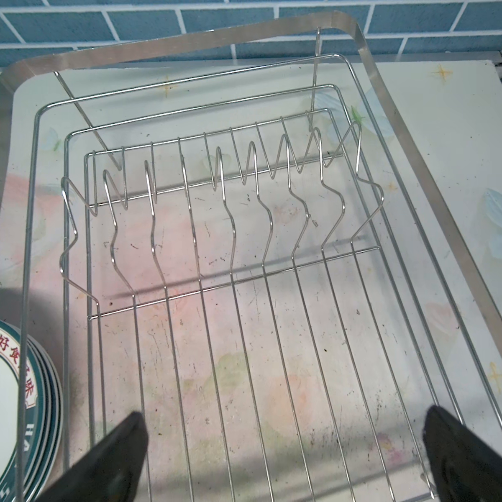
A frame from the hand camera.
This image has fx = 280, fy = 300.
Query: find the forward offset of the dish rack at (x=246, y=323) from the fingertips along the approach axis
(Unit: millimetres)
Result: 164mm
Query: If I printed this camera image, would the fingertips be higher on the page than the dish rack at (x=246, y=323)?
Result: No
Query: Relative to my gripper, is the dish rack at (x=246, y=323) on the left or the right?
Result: Left
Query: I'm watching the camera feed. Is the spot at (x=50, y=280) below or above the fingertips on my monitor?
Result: Above
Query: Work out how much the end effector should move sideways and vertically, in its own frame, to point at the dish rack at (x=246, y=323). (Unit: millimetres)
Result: 33mm to the left, 89mm down
